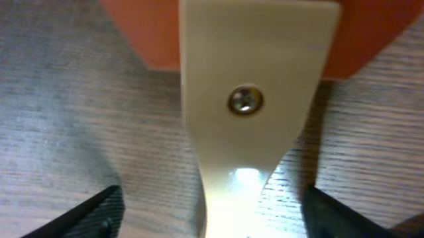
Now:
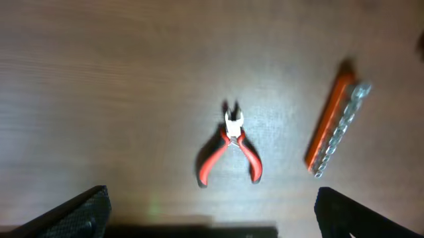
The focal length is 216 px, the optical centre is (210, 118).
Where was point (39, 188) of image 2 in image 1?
out of view
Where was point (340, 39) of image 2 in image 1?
out of view
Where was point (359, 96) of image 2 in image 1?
out of view
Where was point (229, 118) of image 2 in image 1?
out of view
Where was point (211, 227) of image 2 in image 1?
out of view
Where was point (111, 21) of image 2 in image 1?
out of view
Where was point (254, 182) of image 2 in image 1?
out of view
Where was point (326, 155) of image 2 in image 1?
out of view
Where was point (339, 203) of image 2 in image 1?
on the gripper
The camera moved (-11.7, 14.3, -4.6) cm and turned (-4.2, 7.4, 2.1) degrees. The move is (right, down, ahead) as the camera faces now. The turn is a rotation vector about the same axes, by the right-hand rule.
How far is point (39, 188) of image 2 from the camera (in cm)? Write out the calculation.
Match in image 1: out of view, so can't triangulate
Estimated depth ≈ 24.7 cm
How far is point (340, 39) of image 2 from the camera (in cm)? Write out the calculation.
Match in image 1: out of view, so can't triangulate
Estimated depth ≈ 17.9 cm
